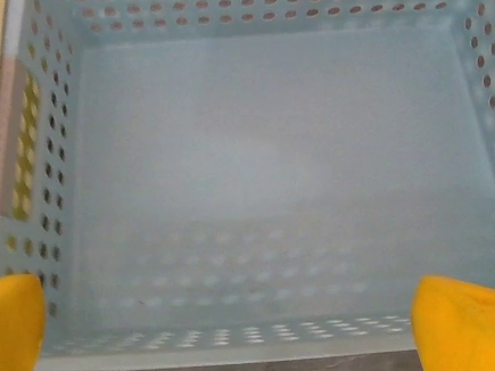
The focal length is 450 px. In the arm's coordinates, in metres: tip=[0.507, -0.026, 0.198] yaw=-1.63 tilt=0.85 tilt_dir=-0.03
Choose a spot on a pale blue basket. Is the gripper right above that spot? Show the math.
Pale blue basket: pixel (280, 180)
Spot straight below the gripper: (238, 309)
Gap right in the picture ≈ 0.028 m
Gap up in the picture ≈ 0.077 m
Picture right, in the arm's axes = (cos(yaw), sin(yaw)) = (cos(-1.63), sin(-1.63)) = (-0.059, -0.998)
Picture up, in the arm's axes = (-sin(yaw), cos(yaw)) = (0.998, -0.059)
Move = gap right × picture right + gap up × picture up = 0.028 × (-0.059, -0.998) + 0.077 × (0.998, -0.059) = (0.075, -0.032) m
Goal = tip + move = (0.507, -0.026) + (0.075, -0.032) = (0.582, -0.058) m
Distance to move = √(0.075² + (-0.032)²) = 0.082 m
Lined up (within 0.02 m)? 0.082 ≥ 0.02, so no
